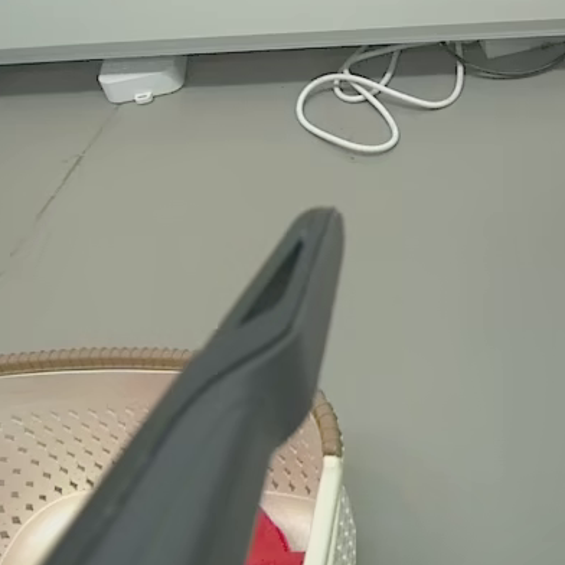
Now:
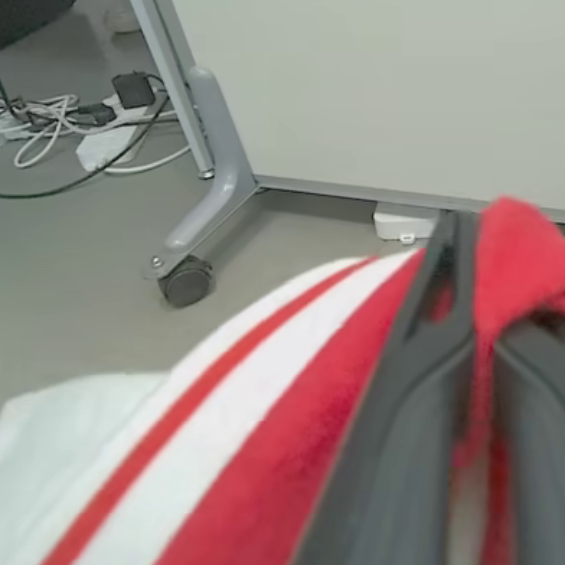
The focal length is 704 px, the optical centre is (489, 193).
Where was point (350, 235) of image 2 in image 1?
[78, 107]
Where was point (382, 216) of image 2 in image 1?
[110, 77]
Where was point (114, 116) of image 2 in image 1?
out of view
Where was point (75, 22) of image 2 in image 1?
out of view
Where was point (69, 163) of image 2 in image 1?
out of view
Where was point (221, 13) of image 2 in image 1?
out of view
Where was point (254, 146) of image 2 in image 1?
out of view
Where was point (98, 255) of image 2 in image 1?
out of view
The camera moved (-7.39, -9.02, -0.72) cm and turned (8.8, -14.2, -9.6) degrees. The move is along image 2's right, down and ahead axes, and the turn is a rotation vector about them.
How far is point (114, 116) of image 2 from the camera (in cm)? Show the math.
Match in image 1: out of view, so can't triangulate
Estimated depth ≈ 131.5 cm
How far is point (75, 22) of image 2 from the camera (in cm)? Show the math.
Match in image 1: out of view, so can't triangulate
Estimated depth ≈ 189.0 cm
